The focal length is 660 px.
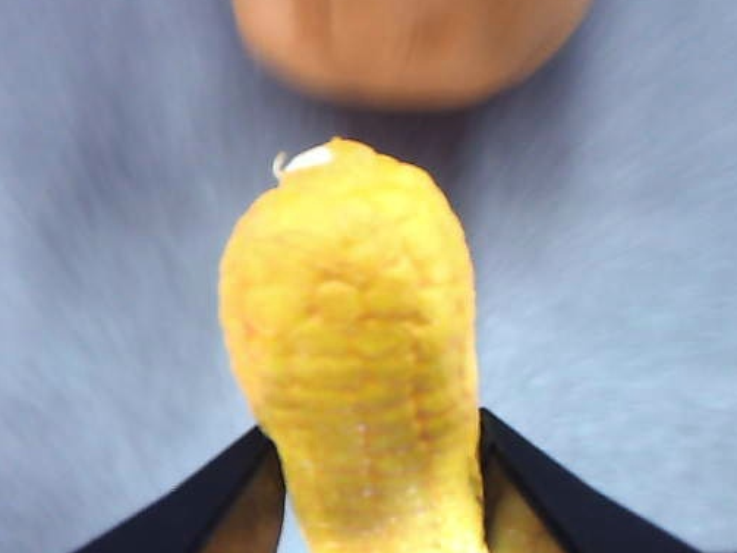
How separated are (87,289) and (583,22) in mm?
188

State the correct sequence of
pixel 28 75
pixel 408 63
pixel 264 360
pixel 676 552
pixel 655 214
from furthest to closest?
pixel 655 214 > pixel 28 75 > pixel 408 63 > pixel 264 360 > pixel 676 552

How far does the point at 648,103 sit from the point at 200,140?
0.15 m

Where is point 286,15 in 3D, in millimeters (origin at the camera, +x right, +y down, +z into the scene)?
(-20, -65, 170)

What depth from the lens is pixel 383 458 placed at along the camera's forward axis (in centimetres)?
12.7

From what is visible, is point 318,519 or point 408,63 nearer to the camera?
point 318,519

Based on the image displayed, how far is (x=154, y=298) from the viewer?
225mm

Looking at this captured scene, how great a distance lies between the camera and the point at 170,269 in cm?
22.4

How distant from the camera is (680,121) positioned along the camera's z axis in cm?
23.4

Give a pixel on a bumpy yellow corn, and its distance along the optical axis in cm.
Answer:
[355, 368], 11.9 cm

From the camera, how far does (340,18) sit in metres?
0.17

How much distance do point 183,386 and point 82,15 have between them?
12.2 centimetres

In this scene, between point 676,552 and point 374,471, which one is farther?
point 374,471

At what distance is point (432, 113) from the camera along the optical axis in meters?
0.22

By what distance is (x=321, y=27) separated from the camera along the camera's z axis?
0.551 feet

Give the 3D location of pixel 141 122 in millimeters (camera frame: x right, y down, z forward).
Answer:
(-73, -49, 218)

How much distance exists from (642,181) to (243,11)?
0.15m

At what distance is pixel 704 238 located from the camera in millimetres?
240
